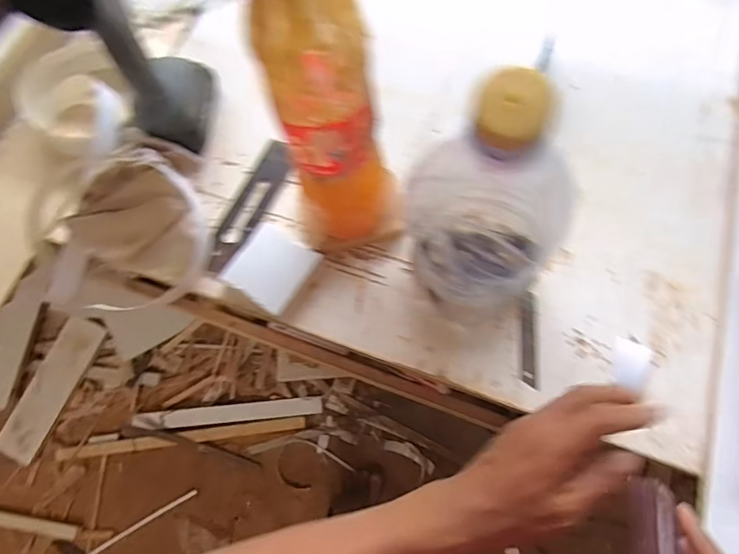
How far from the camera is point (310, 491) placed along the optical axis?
1188 mm

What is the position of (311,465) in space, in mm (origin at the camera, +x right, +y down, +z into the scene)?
(-144, 479, 1200)

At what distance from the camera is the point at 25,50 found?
1.992 ft

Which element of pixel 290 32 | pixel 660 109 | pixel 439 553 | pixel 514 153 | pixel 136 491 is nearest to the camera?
pixel 514 153

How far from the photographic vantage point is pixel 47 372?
4.348 feet

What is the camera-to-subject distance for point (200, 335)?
4.325ft

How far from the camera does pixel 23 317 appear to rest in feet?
4.396

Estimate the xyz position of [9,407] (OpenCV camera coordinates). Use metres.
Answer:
(-0.951, 0.347, 1.313)

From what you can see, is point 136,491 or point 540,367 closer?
point 540,367

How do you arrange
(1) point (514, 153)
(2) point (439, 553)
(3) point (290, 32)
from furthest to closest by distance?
(2) point (439, 553)
(3) point (290, 32)
(1) point (514, 153)

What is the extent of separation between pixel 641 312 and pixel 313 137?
1.212 feet

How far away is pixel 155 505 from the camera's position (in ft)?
3.902

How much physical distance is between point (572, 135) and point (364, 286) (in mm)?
308

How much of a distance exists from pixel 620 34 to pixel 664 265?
12.21 inches

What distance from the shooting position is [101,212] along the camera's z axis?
0.533 metres

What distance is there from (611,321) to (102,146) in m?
0.589

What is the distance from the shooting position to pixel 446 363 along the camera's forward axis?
1.525ft

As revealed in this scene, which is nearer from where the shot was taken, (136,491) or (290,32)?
(290,32)

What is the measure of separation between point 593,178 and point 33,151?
677mm

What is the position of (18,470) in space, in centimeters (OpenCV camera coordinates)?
(-90.7, 50.2, 128.1)

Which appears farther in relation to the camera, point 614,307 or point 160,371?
point 160,371

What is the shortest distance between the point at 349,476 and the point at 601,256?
91.5 cm

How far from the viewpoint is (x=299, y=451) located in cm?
120.9
